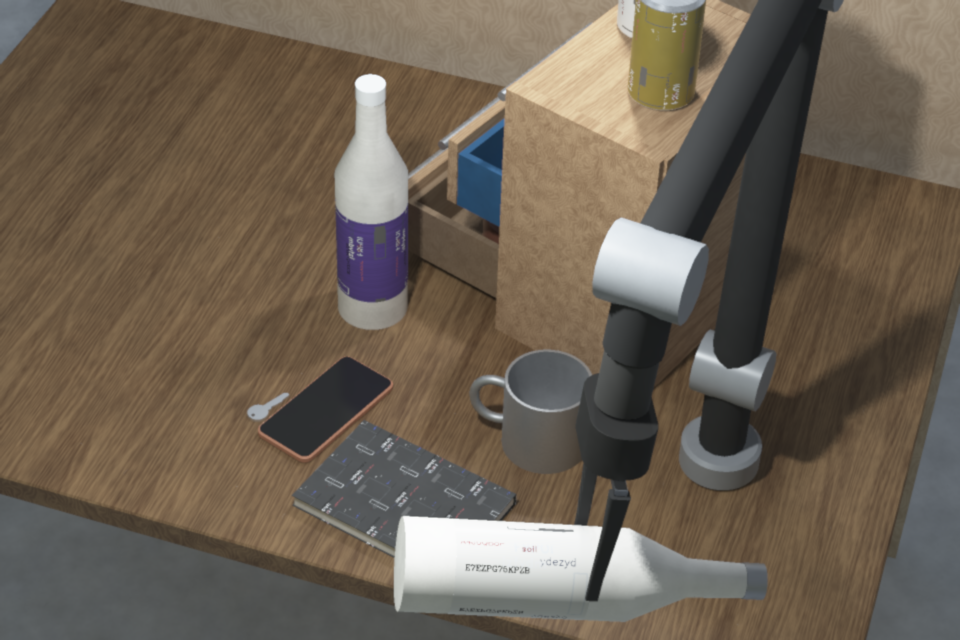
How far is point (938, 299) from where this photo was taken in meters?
2.305

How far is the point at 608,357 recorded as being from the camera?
1.555 meters

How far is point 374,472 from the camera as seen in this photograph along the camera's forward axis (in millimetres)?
2071

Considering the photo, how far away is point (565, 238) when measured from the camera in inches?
82.55

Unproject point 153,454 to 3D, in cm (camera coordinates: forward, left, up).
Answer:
(210.1, 33.0, -13.6)

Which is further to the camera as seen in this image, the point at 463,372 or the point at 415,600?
the point at 463,372

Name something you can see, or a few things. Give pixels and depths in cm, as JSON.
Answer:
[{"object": "mug", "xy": [533, 427], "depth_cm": 205.4}, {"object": "bottle", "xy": [550, 571], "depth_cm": 164.6}]

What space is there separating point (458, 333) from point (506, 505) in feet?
0.873

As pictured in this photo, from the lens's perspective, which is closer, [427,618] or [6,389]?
[6,389]

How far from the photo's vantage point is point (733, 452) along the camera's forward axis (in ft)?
6.796

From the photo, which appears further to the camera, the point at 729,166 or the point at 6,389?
the point at 6,389

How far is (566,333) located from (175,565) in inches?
37.48

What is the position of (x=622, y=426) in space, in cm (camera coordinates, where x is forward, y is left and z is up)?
(157.0, -10.8, -8.1)

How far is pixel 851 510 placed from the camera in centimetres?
207.2

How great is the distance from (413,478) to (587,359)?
0.242 meters

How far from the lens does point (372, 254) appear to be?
217.0cm

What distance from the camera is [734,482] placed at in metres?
2.076

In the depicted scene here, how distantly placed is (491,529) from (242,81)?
3.479ft
